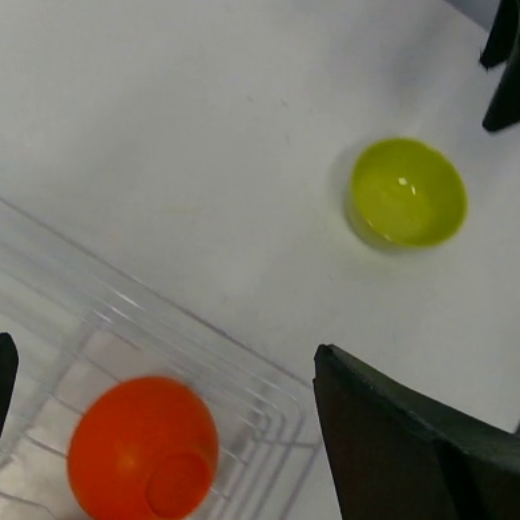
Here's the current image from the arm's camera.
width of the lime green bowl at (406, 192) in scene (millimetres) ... 104
